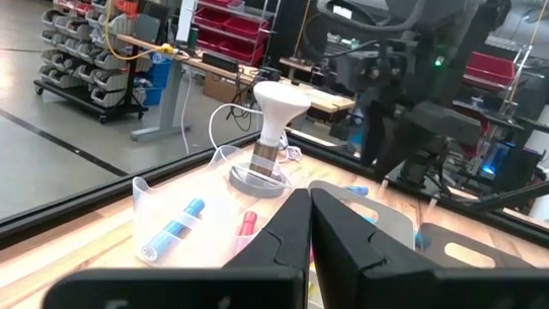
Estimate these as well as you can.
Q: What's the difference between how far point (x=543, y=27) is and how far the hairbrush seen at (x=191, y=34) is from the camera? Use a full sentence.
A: I don't see the hairbrush anywhere in the frame.
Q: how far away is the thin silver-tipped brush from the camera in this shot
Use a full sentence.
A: I can't answer that: there isn't a thin silver-tipped brush in the photo.
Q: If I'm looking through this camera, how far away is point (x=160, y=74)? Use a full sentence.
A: The camera depth at point (x=160, y=74) is 3.42 m.
